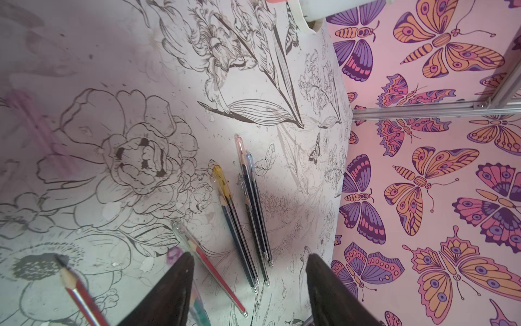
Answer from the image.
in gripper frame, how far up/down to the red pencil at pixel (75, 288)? down: 3.7 cm
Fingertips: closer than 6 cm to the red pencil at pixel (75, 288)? no
